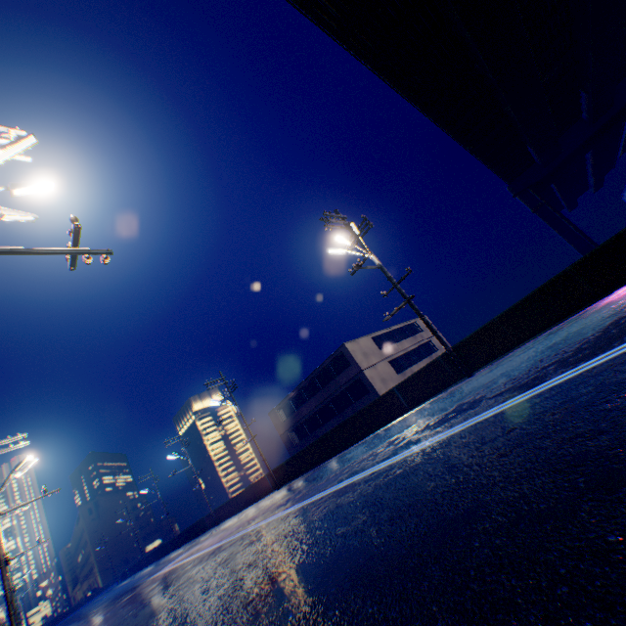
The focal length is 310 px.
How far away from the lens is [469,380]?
11625 mm

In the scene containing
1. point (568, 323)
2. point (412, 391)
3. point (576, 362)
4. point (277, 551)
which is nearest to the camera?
point (576, 362)

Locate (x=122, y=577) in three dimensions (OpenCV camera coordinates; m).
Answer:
(-36.81, 51.19, 60.56)

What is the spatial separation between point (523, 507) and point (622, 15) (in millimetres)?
33394

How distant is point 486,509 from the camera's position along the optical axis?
2.58m

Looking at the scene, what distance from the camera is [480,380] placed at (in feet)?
31.7

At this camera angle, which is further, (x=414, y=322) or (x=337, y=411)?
(x=414, y=322)

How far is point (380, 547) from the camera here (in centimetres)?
316

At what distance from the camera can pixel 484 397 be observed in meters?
6.90

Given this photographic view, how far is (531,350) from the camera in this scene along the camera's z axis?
8938 mm

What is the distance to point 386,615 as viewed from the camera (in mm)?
2117

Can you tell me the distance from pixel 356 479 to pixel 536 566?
6.14m

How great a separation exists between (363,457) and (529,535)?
8.84 metres

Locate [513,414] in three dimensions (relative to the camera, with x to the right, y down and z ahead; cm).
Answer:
(288, 146, 451)

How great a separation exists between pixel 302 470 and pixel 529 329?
52.5 ft

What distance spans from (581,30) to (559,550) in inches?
1268

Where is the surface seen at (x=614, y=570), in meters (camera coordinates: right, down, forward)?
(1.37, 1.17, 1.42)

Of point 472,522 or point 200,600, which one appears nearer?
point 472,522

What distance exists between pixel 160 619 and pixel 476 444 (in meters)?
7.36

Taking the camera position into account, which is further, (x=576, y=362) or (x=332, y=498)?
(x=332, y=498)

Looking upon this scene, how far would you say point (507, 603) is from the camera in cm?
162

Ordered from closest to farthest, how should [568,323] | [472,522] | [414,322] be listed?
[472,522]
[568,323]
[414,322]

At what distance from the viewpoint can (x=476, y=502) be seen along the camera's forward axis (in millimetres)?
2789
